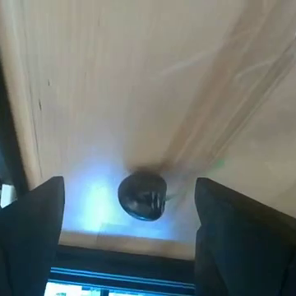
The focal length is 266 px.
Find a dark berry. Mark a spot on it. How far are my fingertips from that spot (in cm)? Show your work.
Where the fingertips would meet: pixel (137, 192), depth ≈ 10.9 cm
Dark berry: pixel (142, 196), depth ≈ 12.4 cm
Ahead = object depth - fingertip depth = 12.4 - 10.9 = 1.5 cm
Right of the fingertips ≈ 0.4 cm
Down from the fingertips ≈ 0.4 cm
Total distance = √(ahead² + right² + down²) = √(1.5² + 0.4² + 0.4²) = 1.6 cm
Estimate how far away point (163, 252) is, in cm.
23.7
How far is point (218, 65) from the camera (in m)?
0.083
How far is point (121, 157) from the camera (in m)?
0.127
